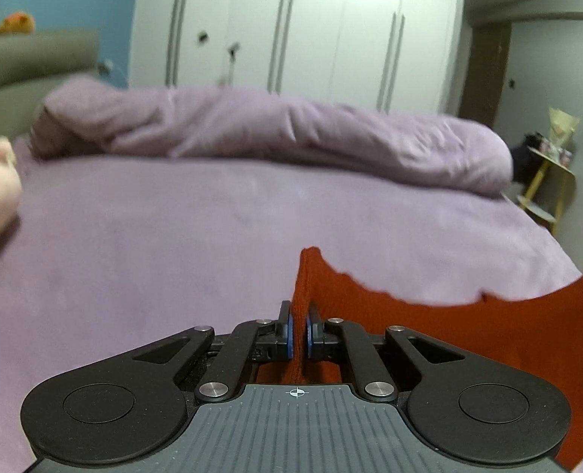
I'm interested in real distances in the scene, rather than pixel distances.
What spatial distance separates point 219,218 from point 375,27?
1.912 m

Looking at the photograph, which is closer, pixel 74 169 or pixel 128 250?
pixel 128 250

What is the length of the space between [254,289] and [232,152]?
1.576 ft

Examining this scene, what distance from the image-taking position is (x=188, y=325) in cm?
25.9

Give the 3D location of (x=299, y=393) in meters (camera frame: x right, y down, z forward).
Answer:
(0.002, 0.038, 0.060)

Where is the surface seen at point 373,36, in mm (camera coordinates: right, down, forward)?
(567, -1400, 1539)

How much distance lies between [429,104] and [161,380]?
224.8 cm

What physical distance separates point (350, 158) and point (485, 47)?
3.432 meters

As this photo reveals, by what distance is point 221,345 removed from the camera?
0.089 metres

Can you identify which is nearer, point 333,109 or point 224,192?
point 224,192

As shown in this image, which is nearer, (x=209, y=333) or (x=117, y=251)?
(x=209, y=333)

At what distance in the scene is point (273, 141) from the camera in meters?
0.680

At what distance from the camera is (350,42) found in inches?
62.38

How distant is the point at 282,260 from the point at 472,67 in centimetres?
390.7

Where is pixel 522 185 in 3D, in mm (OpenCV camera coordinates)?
(1851, -423, 1665)

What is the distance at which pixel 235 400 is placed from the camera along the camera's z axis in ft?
0.187

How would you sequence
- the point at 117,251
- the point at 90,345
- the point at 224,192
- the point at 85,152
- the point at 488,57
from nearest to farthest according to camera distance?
1. the point at 90,345
2. the point at 117,251
3. the point at 224,192
4. the point at 85,152
5. the point at 488,57

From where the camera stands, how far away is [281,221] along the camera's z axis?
0.457m

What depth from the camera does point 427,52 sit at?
153.9 cm

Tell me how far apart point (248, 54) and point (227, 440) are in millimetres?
2114

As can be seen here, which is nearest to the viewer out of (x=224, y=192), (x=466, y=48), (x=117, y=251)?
(x=117, y=251)

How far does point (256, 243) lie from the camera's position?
395mm

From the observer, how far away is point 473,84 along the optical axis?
102.22 inches
